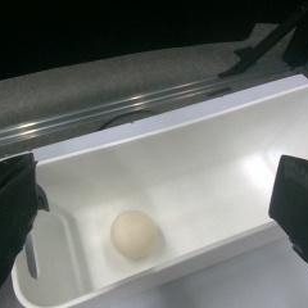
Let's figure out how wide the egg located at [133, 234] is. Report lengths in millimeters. 44 millimeters
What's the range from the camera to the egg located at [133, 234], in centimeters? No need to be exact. 27 centimeters
